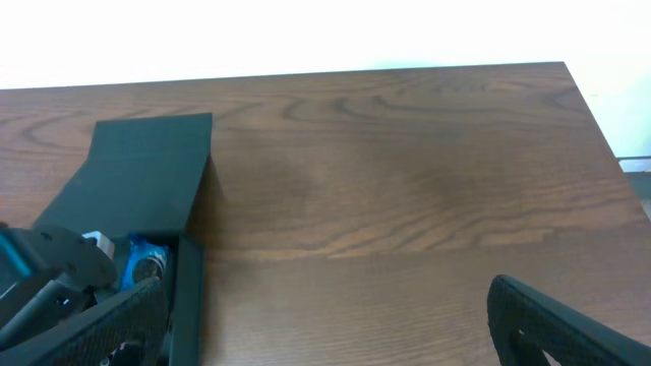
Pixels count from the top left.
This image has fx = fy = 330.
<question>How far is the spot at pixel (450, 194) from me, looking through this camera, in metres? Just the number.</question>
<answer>0.520</answer>
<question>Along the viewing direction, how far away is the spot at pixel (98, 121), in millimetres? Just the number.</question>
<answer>574</answer>
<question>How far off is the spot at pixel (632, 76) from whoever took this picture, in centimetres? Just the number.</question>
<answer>70.8</answer>
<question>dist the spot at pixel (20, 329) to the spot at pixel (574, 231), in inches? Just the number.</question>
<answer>24.8</answer>
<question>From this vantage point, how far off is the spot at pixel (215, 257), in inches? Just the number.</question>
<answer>18.6</answer>
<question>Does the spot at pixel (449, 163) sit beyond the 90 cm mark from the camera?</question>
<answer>no</answer>
